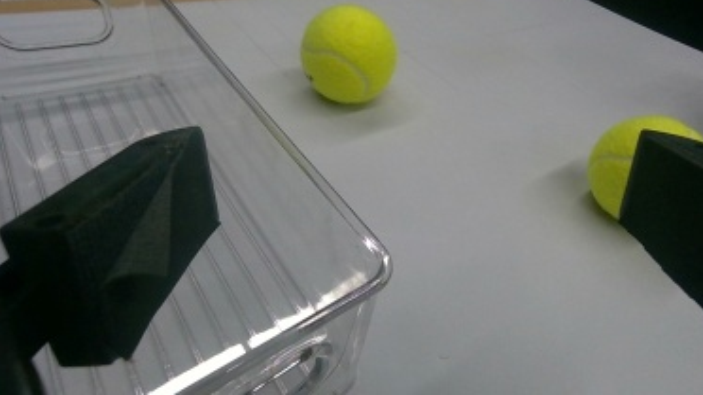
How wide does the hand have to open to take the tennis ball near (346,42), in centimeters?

6.3cm

